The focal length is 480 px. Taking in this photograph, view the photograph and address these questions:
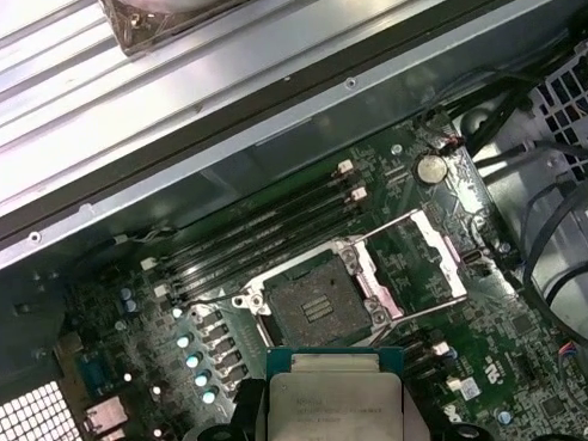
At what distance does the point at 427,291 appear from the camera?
32.5cm

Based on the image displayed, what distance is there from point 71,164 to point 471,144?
0.299 meters

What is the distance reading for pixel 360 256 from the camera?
1.051 feet

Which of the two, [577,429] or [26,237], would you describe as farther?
[577,429]

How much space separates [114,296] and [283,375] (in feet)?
0.712

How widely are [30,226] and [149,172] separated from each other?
5.2 cm

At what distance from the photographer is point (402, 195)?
33.0 centimetres

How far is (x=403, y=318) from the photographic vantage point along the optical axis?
32.2 cm

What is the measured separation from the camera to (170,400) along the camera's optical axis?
1.073ft

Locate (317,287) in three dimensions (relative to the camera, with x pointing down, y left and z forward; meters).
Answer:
(0.046, -0.016, 0.325)

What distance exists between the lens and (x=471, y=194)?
0.328 m

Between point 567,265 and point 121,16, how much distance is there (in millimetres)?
379

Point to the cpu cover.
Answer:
(416, 261)

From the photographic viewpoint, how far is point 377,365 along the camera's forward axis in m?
0.161

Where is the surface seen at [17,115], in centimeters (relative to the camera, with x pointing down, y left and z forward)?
(-8.1, 21.3, 36.7)

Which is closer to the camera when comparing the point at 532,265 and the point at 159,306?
the point at 532,265

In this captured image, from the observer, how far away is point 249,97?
0.187 metres
